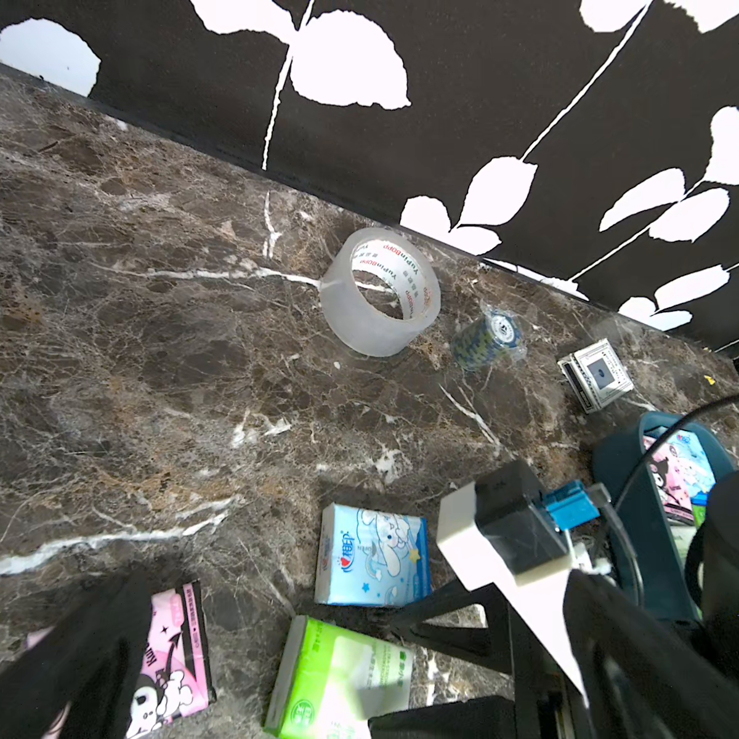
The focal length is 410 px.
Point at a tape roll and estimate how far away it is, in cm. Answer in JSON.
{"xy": [377, 252], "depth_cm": 38.2}
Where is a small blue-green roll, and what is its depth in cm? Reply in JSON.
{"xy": [492, 334], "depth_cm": 37.4}
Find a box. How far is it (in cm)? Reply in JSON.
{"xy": [372, 550], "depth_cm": 26.6}
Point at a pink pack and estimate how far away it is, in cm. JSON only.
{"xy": [175, 691], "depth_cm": 19.2}
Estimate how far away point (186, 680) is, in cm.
19.6
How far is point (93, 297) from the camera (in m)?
0.277
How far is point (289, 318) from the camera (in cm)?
34.2
